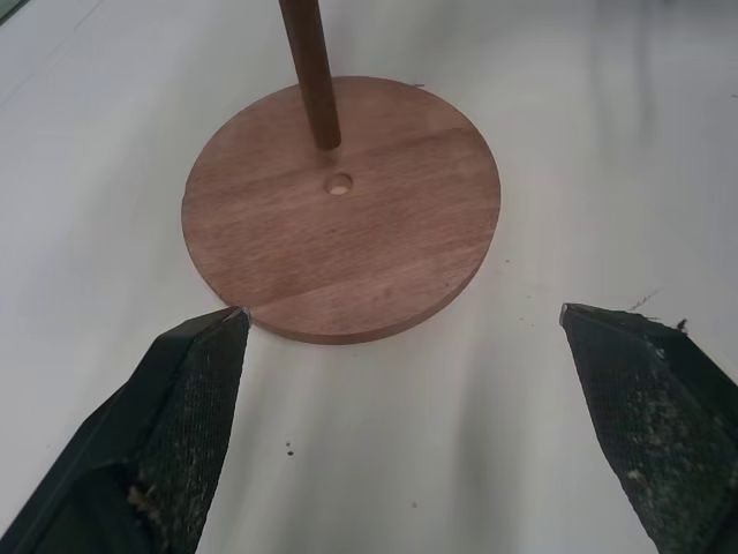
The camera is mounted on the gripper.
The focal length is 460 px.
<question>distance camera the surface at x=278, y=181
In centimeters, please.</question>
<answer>20.8 centimeters</answer>
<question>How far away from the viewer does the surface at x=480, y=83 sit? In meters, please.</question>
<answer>0.239 meters</answer>
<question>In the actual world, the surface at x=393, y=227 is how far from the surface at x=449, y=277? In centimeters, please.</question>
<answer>3.2 centimeters</answer>
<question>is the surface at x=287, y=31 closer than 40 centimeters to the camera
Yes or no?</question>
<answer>yes</answer>
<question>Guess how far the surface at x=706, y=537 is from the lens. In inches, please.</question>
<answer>2.4 inches</answer>
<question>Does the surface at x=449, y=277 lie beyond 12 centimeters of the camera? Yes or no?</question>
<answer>yes</answer>
